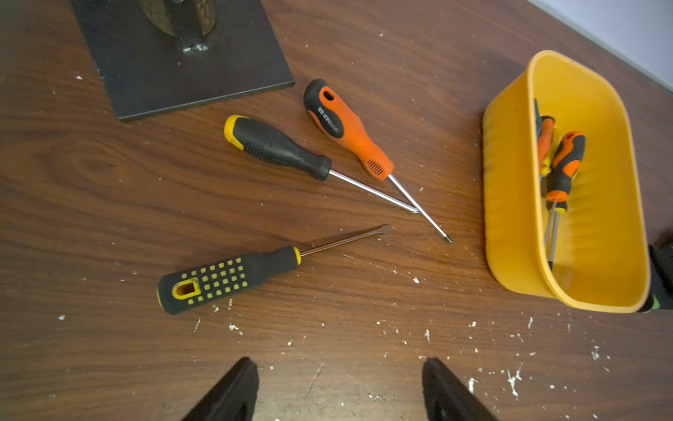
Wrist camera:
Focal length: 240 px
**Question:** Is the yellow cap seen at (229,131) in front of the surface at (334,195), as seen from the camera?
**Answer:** yes

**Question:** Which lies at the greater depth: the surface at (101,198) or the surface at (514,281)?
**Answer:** the surface at (514,281)

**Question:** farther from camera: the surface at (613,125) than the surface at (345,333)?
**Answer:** yes

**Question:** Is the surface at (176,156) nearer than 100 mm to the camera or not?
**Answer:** no

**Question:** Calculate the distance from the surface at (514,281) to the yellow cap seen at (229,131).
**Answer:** 287 mm

